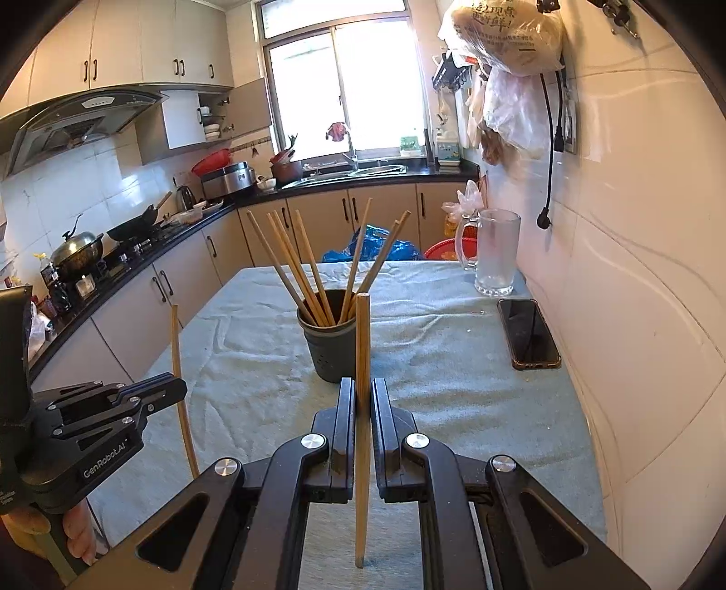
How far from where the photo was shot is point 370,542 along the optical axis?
7.52 inches

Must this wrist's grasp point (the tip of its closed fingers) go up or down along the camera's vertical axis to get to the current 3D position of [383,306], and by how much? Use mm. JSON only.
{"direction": "up", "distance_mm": 49}

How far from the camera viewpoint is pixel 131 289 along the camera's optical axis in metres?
0.85

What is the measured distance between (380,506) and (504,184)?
3.498ft

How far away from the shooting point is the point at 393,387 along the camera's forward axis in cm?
34.7

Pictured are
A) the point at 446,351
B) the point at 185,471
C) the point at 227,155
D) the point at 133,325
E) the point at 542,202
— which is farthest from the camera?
the point at 227,155

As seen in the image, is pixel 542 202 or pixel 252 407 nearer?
pixel 252 407

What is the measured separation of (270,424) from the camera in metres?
0.32

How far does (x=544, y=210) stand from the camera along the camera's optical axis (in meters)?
0.53

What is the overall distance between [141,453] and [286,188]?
62.13 inches

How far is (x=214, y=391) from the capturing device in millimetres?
368

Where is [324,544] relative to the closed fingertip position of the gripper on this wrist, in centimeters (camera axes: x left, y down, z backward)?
(3.2, 17.8, -6.3)

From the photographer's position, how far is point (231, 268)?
1.55 metres

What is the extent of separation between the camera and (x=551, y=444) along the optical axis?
0.762 ft

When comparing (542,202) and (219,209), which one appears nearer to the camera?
(542,202)

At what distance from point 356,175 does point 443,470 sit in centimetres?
164.6

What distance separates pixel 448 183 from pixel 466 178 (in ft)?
0.34

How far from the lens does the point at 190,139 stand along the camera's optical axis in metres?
1.29

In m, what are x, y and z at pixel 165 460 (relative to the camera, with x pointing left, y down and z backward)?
(0.254, 0.195, -0.265)

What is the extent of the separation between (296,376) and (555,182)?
685mm

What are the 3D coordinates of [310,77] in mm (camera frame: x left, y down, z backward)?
(357, -1759, -1503)

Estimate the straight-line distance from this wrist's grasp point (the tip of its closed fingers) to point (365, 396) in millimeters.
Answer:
22

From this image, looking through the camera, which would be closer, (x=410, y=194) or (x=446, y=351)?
(x=446, y=351)

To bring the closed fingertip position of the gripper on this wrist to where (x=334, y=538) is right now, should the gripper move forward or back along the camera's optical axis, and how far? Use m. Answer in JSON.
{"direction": "forward", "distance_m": 0.068}

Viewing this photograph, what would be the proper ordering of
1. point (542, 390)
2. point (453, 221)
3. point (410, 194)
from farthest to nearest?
point (410, 194), point (453, 221), point (542, 390)

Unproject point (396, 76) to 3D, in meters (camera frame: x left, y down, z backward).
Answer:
(-0.270, -1.670, -1.415)

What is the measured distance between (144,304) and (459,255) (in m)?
1.17
